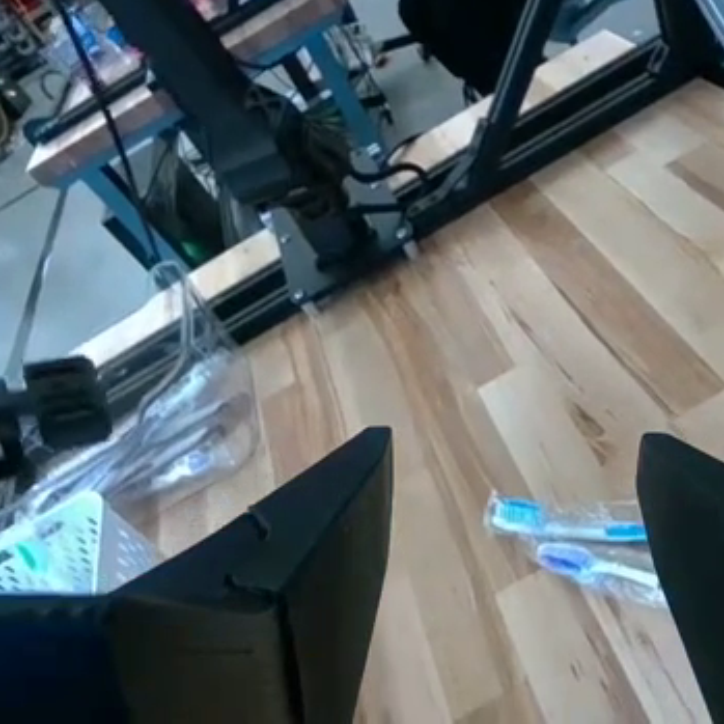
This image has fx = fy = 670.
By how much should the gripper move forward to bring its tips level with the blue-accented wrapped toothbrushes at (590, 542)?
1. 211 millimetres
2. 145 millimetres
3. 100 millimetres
1
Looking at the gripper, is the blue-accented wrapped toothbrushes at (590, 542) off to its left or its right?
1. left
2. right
2
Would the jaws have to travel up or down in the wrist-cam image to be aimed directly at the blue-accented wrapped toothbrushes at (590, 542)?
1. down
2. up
1
